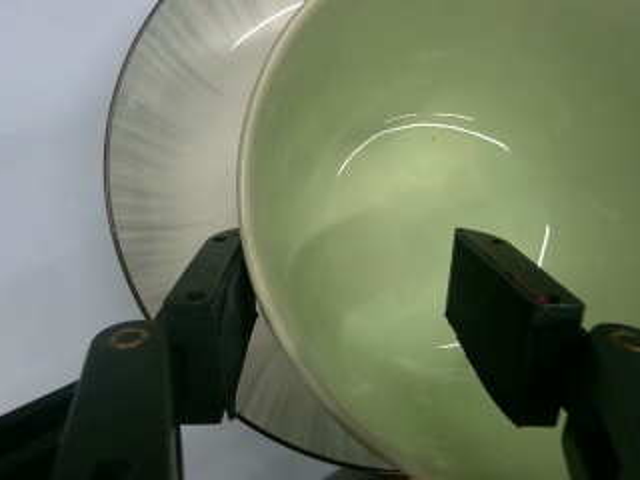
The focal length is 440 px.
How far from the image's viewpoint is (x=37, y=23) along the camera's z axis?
5.91 inches

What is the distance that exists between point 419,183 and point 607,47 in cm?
6.2

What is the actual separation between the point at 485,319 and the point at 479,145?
84 mm

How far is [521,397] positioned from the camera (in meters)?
0.07

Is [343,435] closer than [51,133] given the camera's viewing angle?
Yes

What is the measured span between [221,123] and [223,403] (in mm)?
103

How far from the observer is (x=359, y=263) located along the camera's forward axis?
0.14 m

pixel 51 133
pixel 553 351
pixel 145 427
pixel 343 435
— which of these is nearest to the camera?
pixel 145 427

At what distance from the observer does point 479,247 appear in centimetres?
8.7

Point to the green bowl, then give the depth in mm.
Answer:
(491, 151), 148 mm

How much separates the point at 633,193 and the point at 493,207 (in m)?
0.04

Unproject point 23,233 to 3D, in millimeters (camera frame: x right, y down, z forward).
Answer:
(-97, -2, 139)

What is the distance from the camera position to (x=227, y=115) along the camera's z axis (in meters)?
0.15

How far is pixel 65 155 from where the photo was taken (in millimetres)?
145

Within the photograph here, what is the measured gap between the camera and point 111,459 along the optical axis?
0.04m

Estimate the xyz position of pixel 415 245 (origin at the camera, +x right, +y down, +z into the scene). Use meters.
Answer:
(0.030, 0.002, 0.140)

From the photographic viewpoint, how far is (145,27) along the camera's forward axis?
0.13m

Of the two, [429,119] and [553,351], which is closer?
[553,351]
